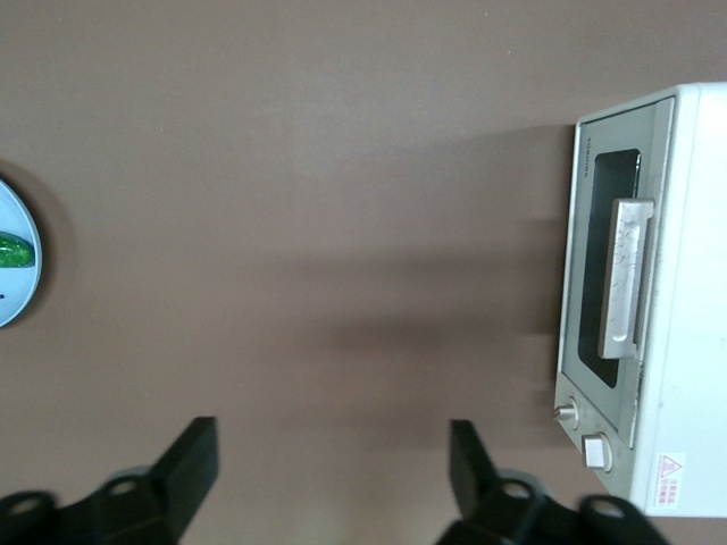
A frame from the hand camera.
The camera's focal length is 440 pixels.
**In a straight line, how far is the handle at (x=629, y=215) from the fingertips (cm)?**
30.5 centimetres.

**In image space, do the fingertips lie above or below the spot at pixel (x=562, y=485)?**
Above.

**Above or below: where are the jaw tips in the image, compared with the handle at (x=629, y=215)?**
Below.

